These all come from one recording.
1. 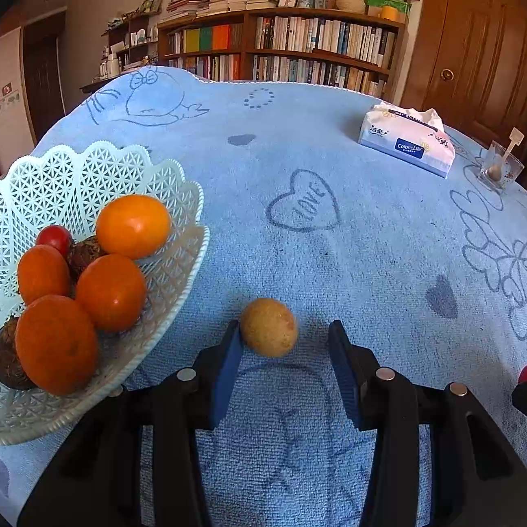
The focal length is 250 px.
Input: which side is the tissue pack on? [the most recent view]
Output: right
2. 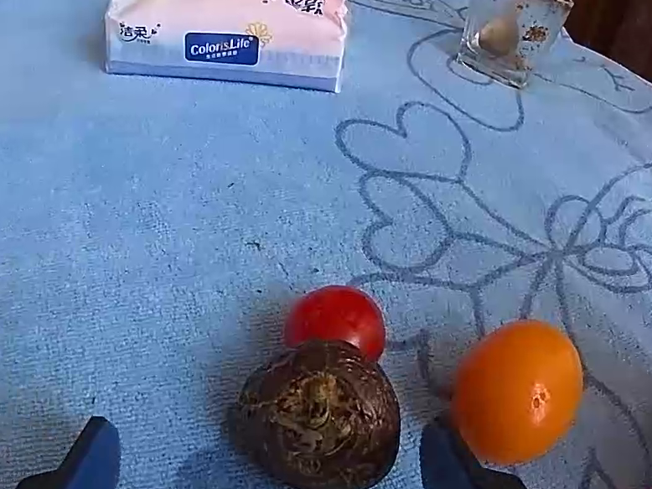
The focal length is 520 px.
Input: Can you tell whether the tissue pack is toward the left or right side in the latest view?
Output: left
